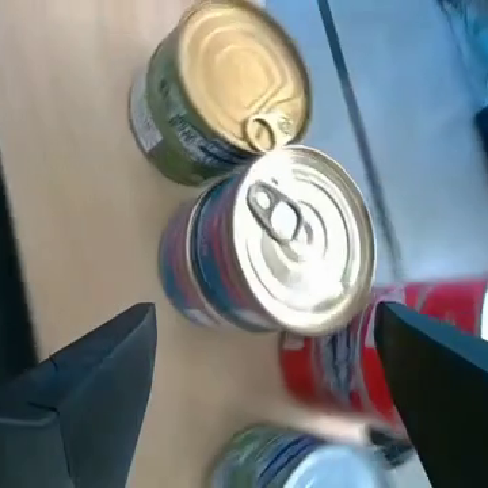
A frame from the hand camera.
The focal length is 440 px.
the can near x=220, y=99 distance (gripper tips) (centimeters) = 13.8
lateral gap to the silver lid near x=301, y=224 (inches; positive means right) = +0.9
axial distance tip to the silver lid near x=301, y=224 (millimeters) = 102
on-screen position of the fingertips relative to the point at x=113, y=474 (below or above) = above
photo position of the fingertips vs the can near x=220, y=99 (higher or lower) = lower
